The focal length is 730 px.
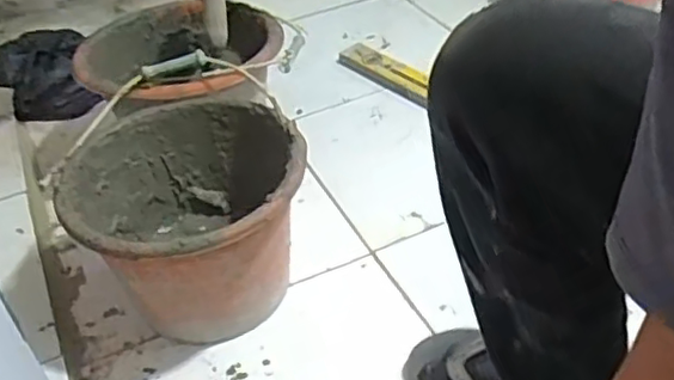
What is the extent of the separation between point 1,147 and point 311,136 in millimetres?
495

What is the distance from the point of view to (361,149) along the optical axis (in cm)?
118.2

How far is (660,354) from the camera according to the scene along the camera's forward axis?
35.8 centimetres

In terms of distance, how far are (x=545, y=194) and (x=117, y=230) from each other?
0.609m

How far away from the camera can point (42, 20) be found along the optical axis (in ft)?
5.308

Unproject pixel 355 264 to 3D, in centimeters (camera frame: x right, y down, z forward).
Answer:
(2.4, 9.7, 94.1)

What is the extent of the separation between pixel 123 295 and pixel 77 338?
0.076 m

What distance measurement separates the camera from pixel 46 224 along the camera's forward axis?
107.5 centimetres

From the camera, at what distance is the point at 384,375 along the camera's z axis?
0.789 metres

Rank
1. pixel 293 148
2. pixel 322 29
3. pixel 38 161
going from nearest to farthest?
1. pixel 293 148
2. pixel 38 161
3. pixel 322 29

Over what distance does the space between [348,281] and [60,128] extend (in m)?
0.633

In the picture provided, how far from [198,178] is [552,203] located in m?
0.601

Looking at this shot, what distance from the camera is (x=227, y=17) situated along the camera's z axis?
44.08 inches

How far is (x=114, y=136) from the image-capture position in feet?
2.921

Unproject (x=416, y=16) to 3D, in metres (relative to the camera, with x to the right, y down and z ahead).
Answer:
(0.165, -0.360, 1.511)

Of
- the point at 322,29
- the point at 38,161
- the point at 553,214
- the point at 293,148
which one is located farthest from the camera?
the point at 322,29

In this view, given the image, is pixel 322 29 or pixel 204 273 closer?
pixel 204 273

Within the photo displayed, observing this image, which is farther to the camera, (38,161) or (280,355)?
(38,161)

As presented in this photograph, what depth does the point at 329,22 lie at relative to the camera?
1.497 meters

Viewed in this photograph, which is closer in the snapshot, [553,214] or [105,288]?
[553,214]

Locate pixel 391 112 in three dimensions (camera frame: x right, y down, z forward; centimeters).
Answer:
(9.2, -13.1, 123.6)

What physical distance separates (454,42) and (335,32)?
3.526 feet

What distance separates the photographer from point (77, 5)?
5.345ft
